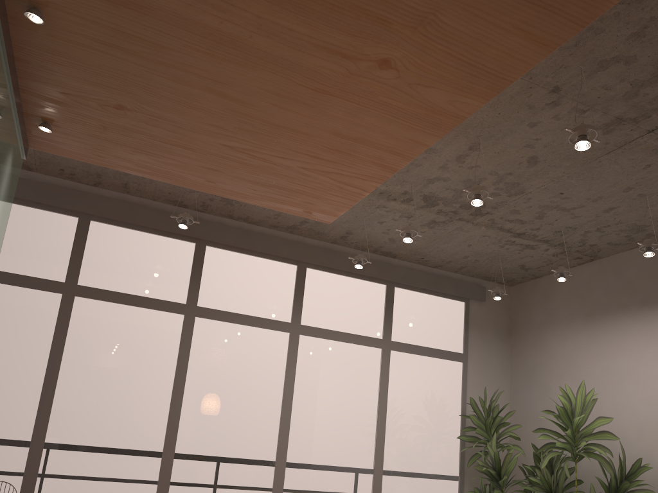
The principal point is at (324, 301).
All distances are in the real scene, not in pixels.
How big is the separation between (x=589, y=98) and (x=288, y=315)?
10.6 feet

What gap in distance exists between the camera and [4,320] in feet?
14.9

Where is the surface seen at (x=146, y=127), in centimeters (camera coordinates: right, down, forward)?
(-77, -75, 243)

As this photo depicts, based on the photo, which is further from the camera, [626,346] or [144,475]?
[626,346]

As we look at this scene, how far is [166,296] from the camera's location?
5.09 m

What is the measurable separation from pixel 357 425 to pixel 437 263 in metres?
1.96

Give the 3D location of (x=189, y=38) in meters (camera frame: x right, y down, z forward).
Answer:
(-0.44, -0.86, 1.86)

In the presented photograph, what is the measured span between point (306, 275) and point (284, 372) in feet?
3.28

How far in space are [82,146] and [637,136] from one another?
3195mm

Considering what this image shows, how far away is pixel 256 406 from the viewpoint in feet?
17.2

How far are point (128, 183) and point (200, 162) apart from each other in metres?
2.47

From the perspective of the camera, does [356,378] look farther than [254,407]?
Yes

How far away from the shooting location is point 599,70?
297 centimetres

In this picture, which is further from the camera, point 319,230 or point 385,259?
point 385,259

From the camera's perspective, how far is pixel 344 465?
5463mm

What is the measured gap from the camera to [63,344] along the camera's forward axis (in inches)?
184

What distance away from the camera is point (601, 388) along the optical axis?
5306mm

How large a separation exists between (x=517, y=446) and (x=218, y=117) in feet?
14.8

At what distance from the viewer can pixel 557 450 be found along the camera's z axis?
18.6 feet

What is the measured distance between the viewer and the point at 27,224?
4.75 metres

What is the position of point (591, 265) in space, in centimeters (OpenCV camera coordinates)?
(267, -36, 568)

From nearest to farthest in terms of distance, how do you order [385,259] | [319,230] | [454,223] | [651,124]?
[651,124] < [454,223] < [319,230] < [385,259]

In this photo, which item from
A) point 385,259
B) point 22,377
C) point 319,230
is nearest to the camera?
point 22,377
